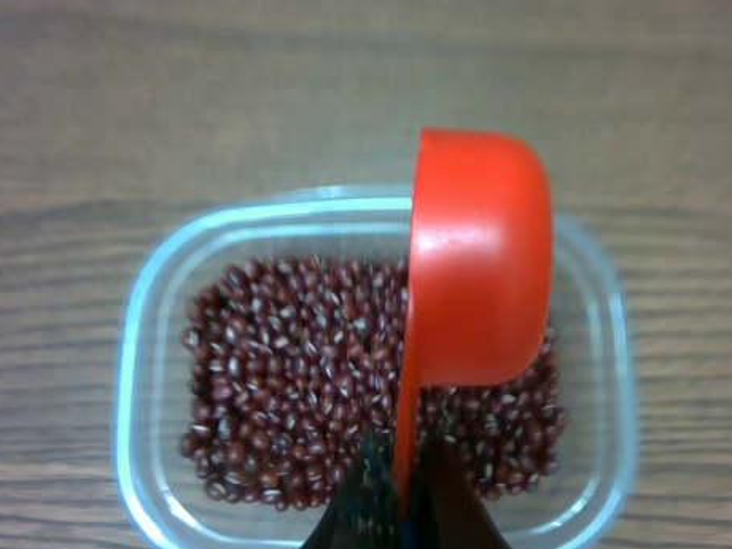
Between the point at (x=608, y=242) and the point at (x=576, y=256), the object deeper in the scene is the point at (x=608, y=242).
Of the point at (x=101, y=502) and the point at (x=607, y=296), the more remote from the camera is the point at (x=101, y=502).
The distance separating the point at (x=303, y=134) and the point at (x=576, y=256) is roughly 5.8 inches.
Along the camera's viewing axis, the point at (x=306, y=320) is 7.7 inches out.
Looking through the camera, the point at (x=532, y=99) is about 9.6 inches away.
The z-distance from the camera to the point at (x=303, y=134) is 9.9 inches.
